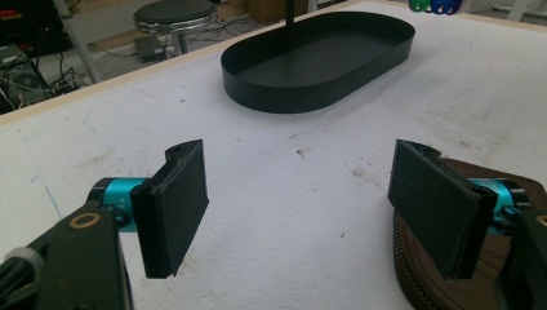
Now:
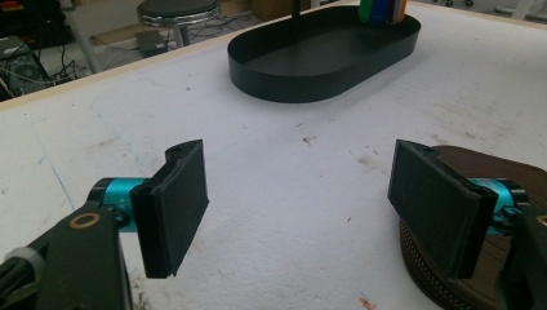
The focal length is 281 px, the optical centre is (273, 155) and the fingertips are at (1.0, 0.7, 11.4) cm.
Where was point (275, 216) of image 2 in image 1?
[268, 233]
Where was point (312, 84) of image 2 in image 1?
[306, 95]
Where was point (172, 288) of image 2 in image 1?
out of view
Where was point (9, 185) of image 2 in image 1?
[2, 205]
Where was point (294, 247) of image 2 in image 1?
[287, 265]
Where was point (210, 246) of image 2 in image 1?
[202, 265]
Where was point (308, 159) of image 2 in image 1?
[302, 172]
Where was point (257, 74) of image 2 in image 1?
[250, 85]
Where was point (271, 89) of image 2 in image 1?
[265, 100]
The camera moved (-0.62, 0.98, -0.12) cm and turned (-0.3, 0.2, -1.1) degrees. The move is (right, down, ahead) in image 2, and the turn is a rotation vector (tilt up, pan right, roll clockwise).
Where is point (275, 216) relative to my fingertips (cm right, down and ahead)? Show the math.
Same point in image 1: (268, 233)
Lens distortion: small
Without the rotation = (268, 233) rotated by (0.3, -0.2, 1.1) degrees = (266, 231)
Disparity in y = 231 - 216 = 15 px
Pixels from centre = 231 - 155 = 76 px
Depth = (focal length * move down - pixels from centre * move ahead) / disparity = (281 * 0.98 - 76 * (-0.12)) / 15 = (275.38 - (-9.12)) / 15 = 284.5 / 15 = 19.0 cm
Right of the camera = (x - centre x) * depth / focal length = (275 - 273) * 19.0 / 281 = 0.1 cm
Down from the camera = (y - centre y) * depth / focal length = (216 - 155) * 19.0 / 281 = 4.1 cm
Offset = (right, down, depth) - fingertips = (0.1, 4.1, 19.0) - (1.0, 0.7, 11.4) = (-0.9, 3.4, 7.6) cm
Between the fingers? no
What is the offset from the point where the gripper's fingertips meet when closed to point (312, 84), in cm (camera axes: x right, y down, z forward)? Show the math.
Same point in image 1: (306, 95)
Lens distortion: small
Without the rotation = (306, 95) rotated by (0.3, -0.2, 1.1) degrees = (306, 94)
Disparity in y = 94 - 84 = 10 px
Pixels from centre = 94 - 155 = -61 px
Depth = (focal length * move down - pixels from centre * move ahead) / disparity = (281 * 0.98 - (-61) * (-0.12)) / 10 = (275.38 - 7.32) / 10 = 268.06 / 10 = 26.8 cm
Right of the camera = (x - centre x) * depth / focal length = (312 - 273) * 26.8 / 281 = 3.7 cm
Down from the camera = (y - centre y) * depth / focal length = (84 - 155) * 26.8 / 281 = -6.8 cm
Offset = (right, down, depth) - fingertips = (3.7, -6.8, 26.8) - (1.0, 0.7, 11.4) = (2.7, -7.5, 15.4) cm
Between the fingers? no
